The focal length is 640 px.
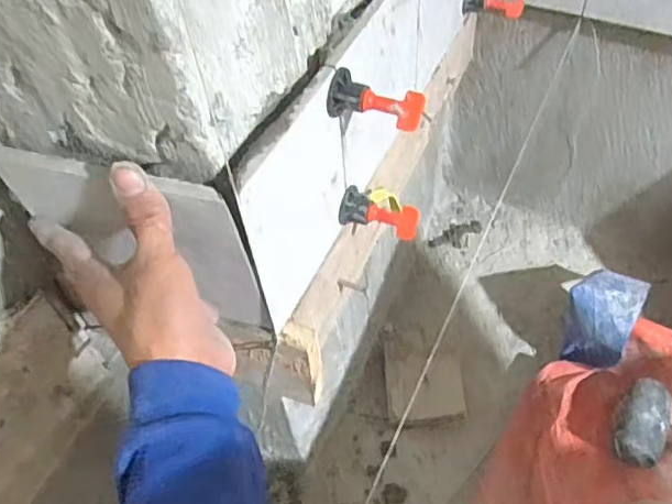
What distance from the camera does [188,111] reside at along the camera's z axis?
13.07 inches

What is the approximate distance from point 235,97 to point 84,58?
0.08 meters

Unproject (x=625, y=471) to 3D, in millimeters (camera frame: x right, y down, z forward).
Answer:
(342, 260, 737)

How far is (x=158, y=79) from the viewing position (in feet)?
1.04

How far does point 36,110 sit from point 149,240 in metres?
0.12

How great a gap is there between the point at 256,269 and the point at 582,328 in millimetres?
513

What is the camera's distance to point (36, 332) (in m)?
0.51

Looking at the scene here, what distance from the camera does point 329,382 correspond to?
74.2 centimetres

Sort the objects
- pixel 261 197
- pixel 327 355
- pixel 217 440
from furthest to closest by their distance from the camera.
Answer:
pixel 327 355 > pixel 261 197 > pixel 217 440

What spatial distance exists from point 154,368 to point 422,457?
20.96 inches

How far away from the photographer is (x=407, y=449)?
30.94 inches

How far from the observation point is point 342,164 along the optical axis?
1.530 feet

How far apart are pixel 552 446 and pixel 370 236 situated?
38.7 cm

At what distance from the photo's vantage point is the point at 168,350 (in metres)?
0.33

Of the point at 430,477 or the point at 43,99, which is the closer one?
the point at 43,99

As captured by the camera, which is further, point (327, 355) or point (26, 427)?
point (327, 355)

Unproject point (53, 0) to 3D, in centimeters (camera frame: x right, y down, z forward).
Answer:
(-13.1, -11.7, 30.8)

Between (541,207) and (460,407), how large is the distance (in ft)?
1.14

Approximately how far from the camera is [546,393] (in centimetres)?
78.3

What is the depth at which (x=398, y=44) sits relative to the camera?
50.0 centimetres

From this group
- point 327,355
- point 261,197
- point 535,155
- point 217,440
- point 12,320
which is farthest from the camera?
point 535,155

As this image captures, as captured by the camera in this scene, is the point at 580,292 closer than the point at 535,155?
Yes

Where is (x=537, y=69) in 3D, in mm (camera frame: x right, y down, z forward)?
(246, -223, 769)
